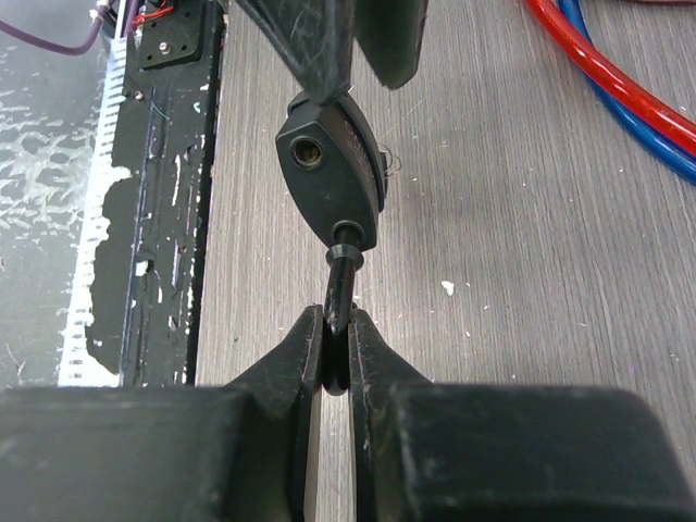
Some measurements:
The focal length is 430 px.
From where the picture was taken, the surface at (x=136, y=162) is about 15.6 inches away.
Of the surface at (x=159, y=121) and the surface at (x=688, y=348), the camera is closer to the surface at (x=688, y=348).
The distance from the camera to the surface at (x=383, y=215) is 12.2 inches.
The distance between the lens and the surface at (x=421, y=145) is 12.4 inches.
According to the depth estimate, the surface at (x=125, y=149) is 15.9 inches from the camera.
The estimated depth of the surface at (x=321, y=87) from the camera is 5.0 inches.
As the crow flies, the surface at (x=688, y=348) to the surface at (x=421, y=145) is 8.1 inches.
